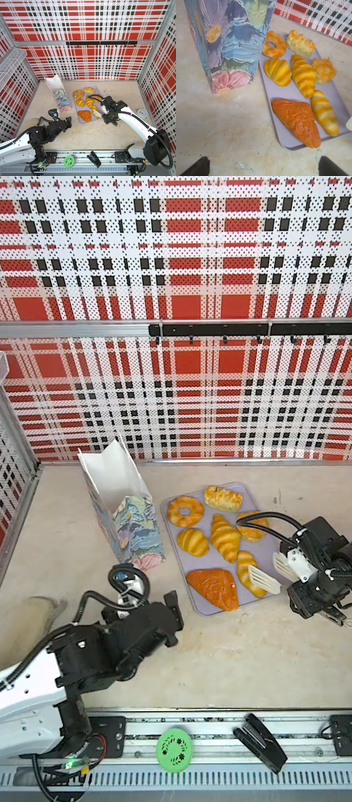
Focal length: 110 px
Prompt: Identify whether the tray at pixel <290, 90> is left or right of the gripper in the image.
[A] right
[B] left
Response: [A]

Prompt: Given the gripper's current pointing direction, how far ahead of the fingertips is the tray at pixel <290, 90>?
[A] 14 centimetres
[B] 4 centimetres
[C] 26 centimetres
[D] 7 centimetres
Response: [C]

